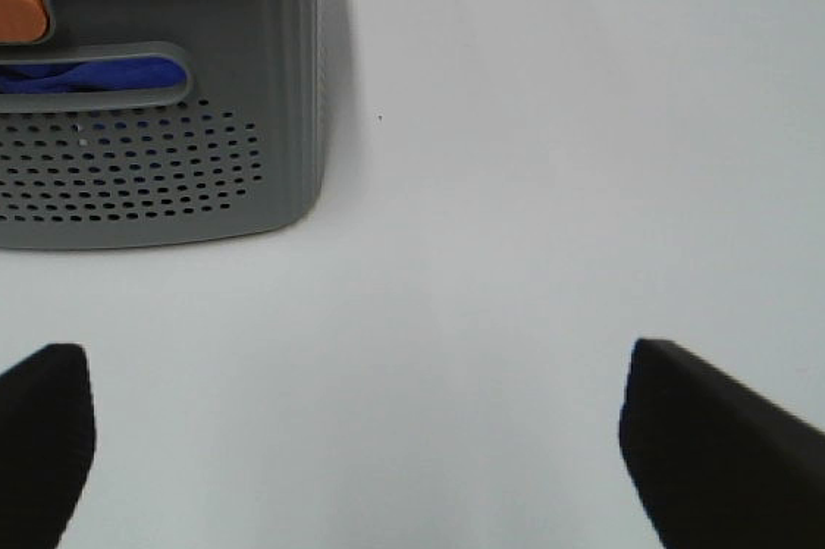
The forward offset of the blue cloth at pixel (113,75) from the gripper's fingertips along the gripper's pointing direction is 0.243 metres.
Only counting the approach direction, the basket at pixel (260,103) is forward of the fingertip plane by 0.258 metres.
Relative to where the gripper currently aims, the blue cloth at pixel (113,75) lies 0.112 metres left and 0.007 metres up.
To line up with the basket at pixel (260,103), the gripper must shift left.
